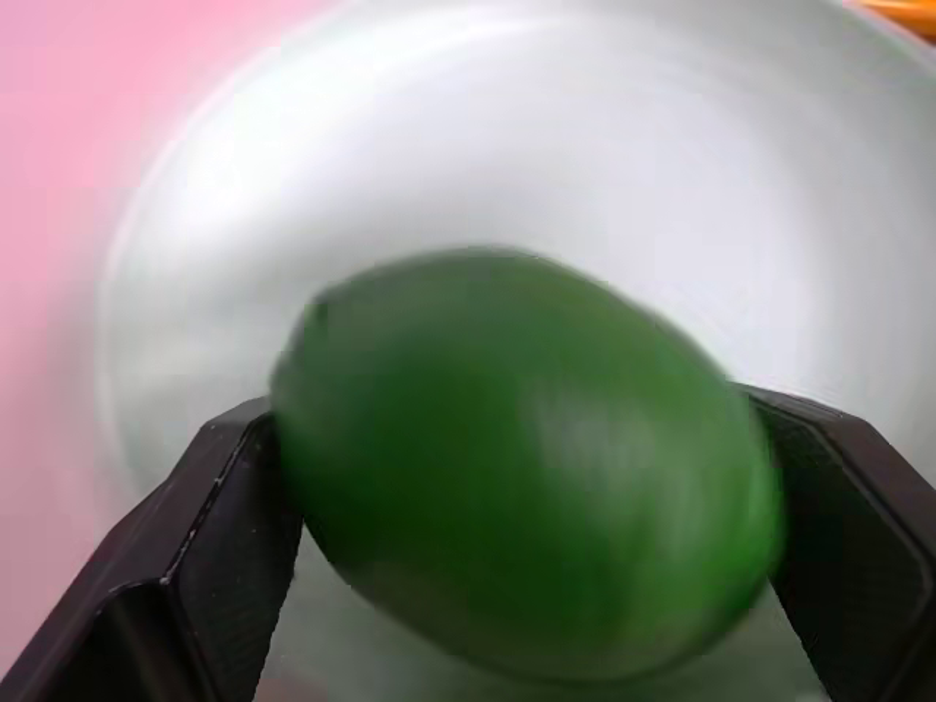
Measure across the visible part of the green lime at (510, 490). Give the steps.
Real size ≈ 5.0 cm
Edge pixels: (429, 637), (619, 297)
Apparent size = √((619 − 429)² + (637 − 297)²) = 389 px
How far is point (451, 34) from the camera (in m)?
0.142
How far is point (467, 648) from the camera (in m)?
0.068
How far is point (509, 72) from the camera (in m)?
0.140
